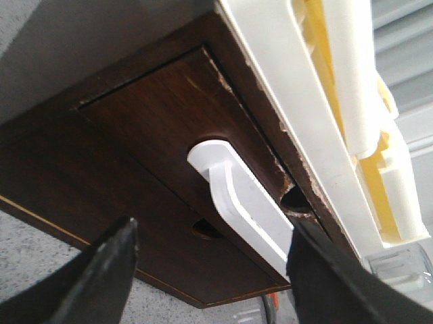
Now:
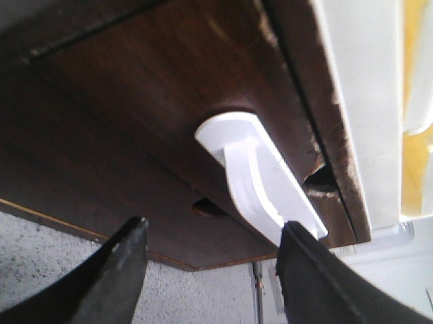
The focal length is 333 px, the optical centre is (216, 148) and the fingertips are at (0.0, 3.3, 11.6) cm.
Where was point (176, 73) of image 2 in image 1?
[170, 113]
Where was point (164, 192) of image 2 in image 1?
[169, 213]
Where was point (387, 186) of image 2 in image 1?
[357, 209]
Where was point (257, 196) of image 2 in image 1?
[231, 200]
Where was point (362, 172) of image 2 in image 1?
[329, 194]
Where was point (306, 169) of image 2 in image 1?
[279, 189]
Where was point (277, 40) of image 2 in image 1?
[231, 88]
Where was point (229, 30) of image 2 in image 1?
[200, 84]
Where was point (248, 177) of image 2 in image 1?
[224, 187]
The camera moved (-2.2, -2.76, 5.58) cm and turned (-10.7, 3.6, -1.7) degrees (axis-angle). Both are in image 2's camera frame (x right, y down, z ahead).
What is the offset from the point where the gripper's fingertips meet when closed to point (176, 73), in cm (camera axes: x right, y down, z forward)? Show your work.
Same point in image 1: (170, 113)
Lens distortion: small
Corrected for the turn = (170, 113) rotated by (10.7, -3.6, 1.7) degrees = (148, 46)
Disparity in x = 148 - 176 = -28 px
Pixels from centre = 148 - 216 = -68 px
Depth = (focal length * move right - pixels from centre * move ahead) / disparity = (333 * (-2.2) - (-68) * 5.58) / (-28) = (-732.6 - (-379.44)) / (-28) = -353.16 / (-28) = 12.6 cm
Right of the camera = (x - centre x) * depth / focal length = (176 - 216) * 12.6 / 333 = -1.5 cm
Down from the camera = (y - centre y) * depth / focal length = (73 - 148) * 12.6 / 333 = -2.8 cm
From the fingertips = (right, down, depth) - fingertips = (-1.5, -2.8, 12.6) - (0.0, 3.3, 11.6) = (-1.5, -6.1, 1.0) cm
Is that point where the fingertips would close? no
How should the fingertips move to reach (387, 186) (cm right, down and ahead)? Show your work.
Same point in image 1: (357, 209)
Lens distortion: small
Corrected for the turn = (357, 209) rotated by (10.7, -3.6, 1.7) degrees = (330, 149)
Disparity in x = 330 - 387 = -57 px
Pixels from centre = 330 - 216 = 114 px
Depth = (focal length * move right - pixels from centre * move ahead) / disparity = (333 * (-2.2) - 114 * 5.58) / (-57) = (-732.6 - 636.12) / (-57) = -1368.72 / (-57) = 24.0 cm
Right of the camera = (x - centre x) * depth / focal length = (387 - 216) * 24.0 / 333 = 12.3 cm
Down from the camera = (y - centre y) * depth / focal length = (186 - 148) * 24.0 / 333 = 2.7 cm
From the fingertips = (right, down, depth) - fingertips = (12.3, 2.7, 24.0) - (0.0, 3.3, 11.6) = (12.3, -0.6, 12.4) cm
Is that point where the fingertips would close? no
